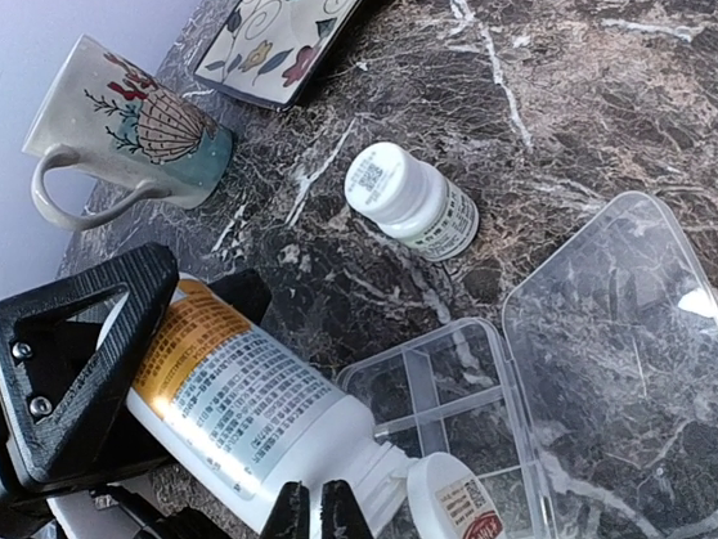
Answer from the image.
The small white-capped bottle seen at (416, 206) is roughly 2.7 centimeters across.
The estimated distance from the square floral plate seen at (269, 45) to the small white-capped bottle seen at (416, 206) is 24.8 centimeters.
